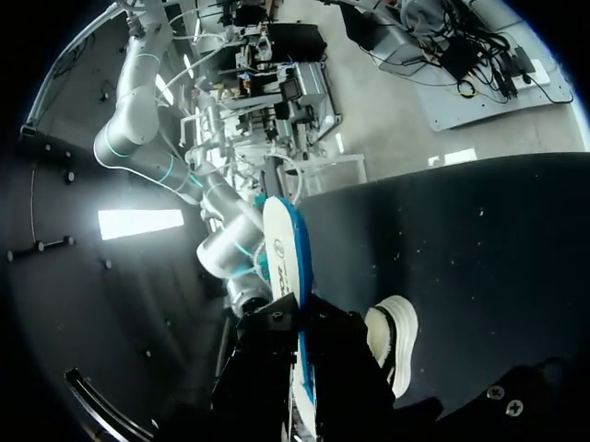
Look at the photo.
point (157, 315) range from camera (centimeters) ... 227.5
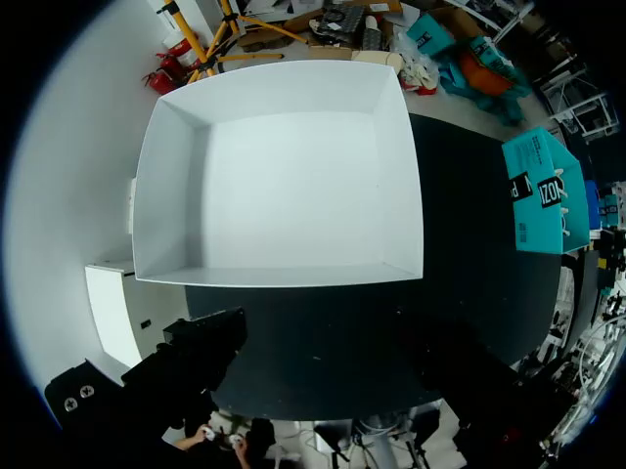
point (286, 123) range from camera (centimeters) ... 34.1
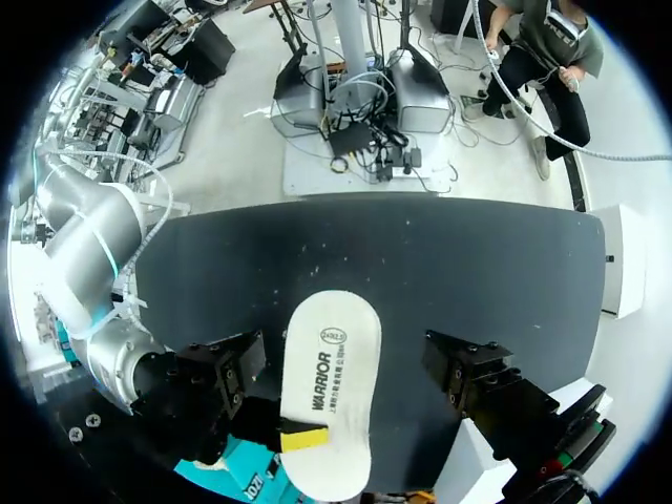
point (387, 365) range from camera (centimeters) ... 30.8
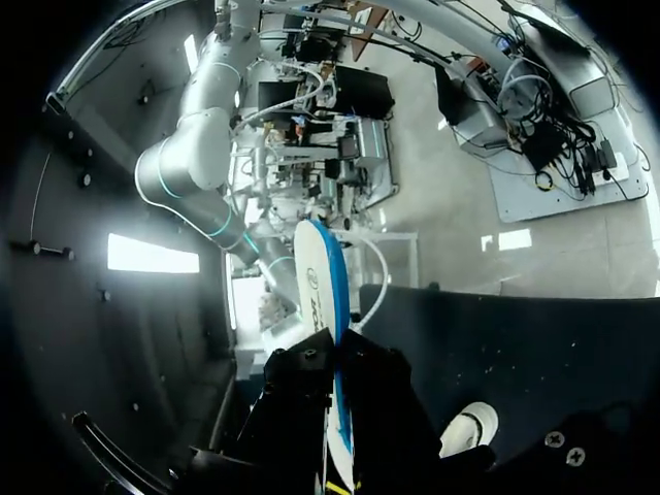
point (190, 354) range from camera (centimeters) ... 300.9
